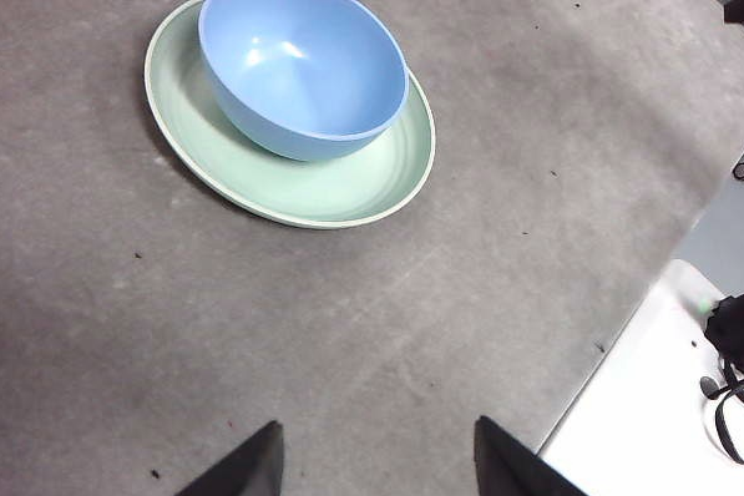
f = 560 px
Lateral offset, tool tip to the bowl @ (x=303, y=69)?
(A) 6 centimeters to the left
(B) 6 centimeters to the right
(A)
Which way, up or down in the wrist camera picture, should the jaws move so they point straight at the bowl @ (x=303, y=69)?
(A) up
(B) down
(A)
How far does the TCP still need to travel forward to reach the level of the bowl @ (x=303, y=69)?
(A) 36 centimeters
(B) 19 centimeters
(A)
